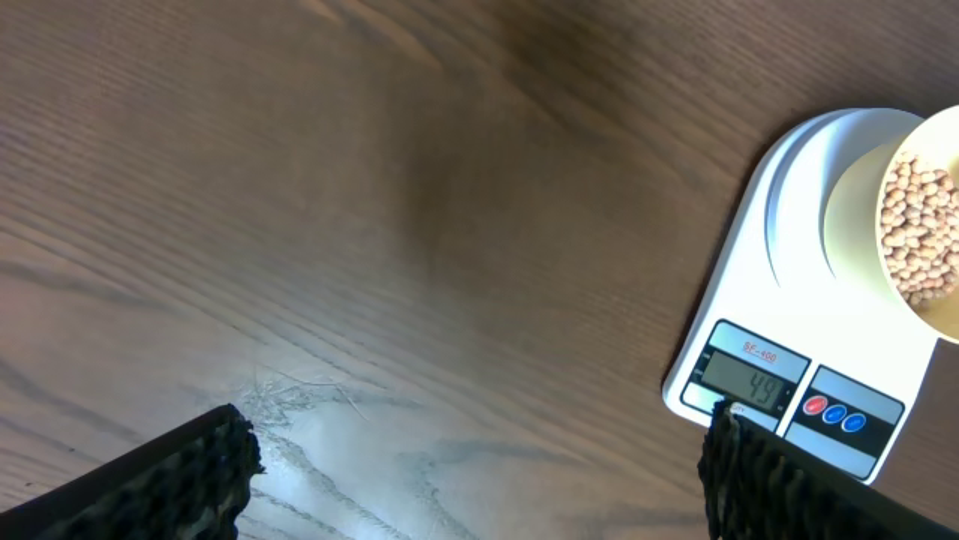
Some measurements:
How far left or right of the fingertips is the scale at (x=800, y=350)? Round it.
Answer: 19cm right
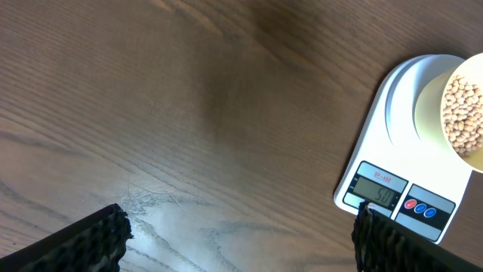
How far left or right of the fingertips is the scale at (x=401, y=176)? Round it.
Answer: 19cm right
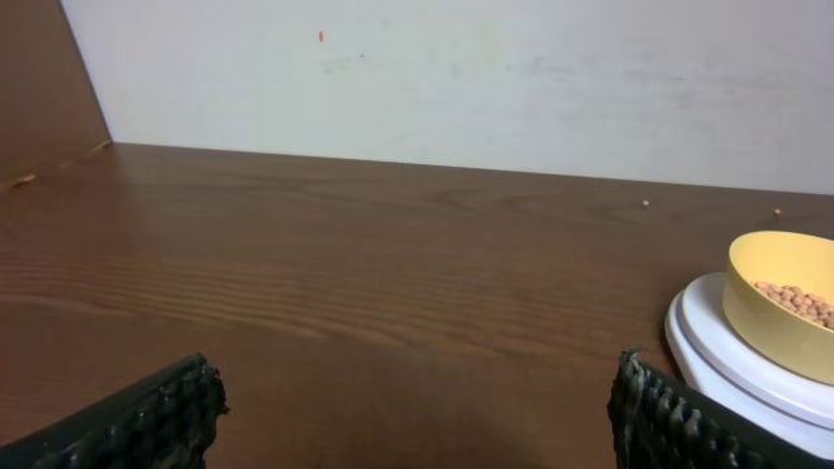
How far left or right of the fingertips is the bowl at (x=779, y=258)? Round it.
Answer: 27cm right
